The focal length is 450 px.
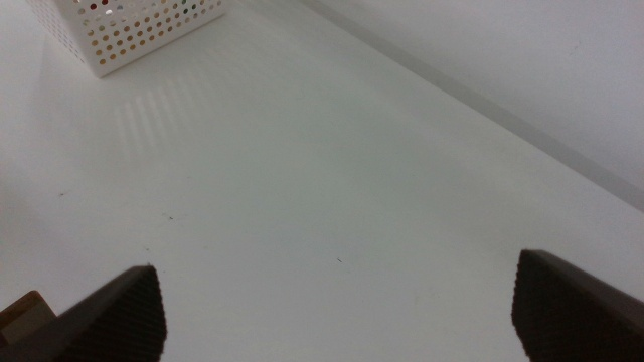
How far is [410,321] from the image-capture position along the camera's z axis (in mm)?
473

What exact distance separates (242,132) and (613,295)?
0.541 metres

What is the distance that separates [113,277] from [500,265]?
1.390ft

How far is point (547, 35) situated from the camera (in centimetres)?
57.4

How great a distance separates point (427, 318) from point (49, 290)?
393mm

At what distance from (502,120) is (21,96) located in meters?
0.689

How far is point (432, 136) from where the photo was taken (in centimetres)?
61.9

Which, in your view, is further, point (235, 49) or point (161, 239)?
point (235, 49)

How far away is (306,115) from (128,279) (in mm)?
525

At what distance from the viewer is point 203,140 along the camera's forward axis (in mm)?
589

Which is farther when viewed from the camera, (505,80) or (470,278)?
(505,80)

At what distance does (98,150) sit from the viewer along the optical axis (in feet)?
1.888

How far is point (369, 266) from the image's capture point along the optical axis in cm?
50.5

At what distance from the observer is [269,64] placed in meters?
0.667

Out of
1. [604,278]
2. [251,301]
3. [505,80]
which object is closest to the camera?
[251,301]

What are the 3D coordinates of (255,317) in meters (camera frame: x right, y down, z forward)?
(-0.068, 0.141, 0.469)

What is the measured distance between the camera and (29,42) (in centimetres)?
67.0

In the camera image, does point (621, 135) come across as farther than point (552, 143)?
No

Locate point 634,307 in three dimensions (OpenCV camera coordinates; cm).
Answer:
(5.8, 2.4, 8.5)

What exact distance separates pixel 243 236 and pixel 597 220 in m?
0.427

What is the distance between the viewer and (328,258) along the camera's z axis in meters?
0.508

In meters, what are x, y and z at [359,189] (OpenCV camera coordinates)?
(0.047, 0.011, 0.561)

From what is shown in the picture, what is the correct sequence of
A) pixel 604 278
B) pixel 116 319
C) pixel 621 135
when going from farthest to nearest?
pixel 621 135 > pixel 604 278 > pixel 116 319
